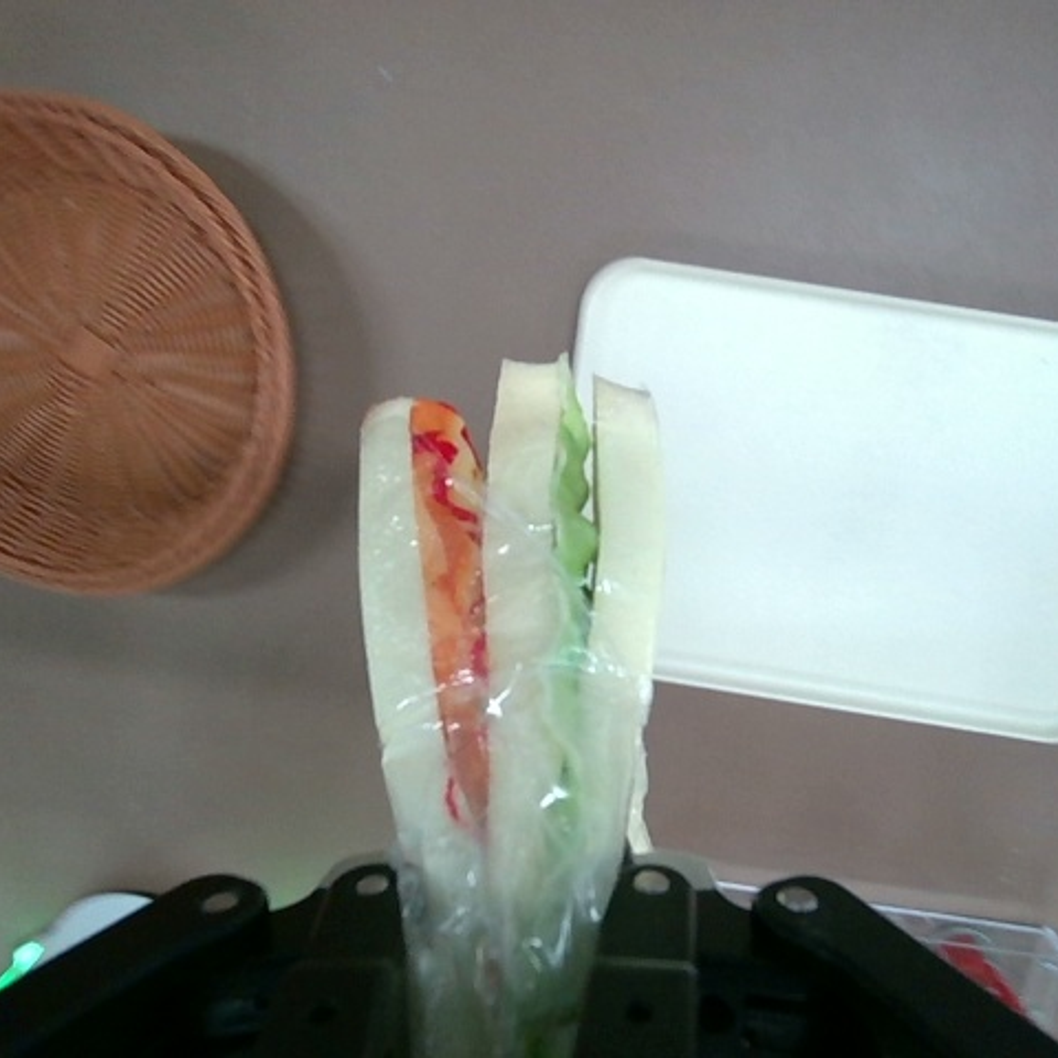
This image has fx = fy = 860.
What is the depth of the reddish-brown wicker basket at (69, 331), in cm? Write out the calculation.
Physical size ≈ 28.7 cm
Opposite edges: (93, 102), (93, 591)
Size in the image = 591 − 102 = 489 px
Depth = focal length × physical size / size in the image = 860 × 28.7 / 489 = 50.5 cm
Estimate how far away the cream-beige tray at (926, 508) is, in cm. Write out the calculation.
Physical size ≈ 27.0 cm
Opposite edges: (840, 709), (903, 300)
Size in the image = √((903 − 840)² + (709 − 300)²) = 414 px
Depth = focal length × physical size / size in the image = 860 × 27.0 / 414 = 56.1 cm
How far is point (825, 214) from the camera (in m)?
0.506
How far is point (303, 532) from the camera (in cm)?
58.2
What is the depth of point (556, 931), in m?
0.123
